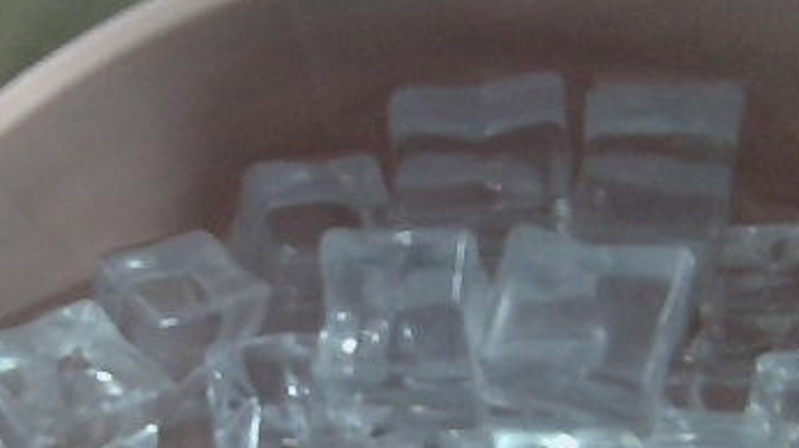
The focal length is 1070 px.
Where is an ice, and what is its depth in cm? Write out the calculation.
Position in the image: (590, 322)
Edge pixels: (494, 312), (679, 340)
Span in pixels = sqrt((679 - 494)**2 + (340 - 312)**2) = 187 px
Real span ~ 2.5 cm
Distance = focal length * real span / span in pixels = 1070 * 2.5 / 187 = 14.3 cm
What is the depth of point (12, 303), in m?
0.15
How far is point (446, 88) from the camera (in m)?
0.15
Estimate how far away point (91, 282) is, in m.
0.16
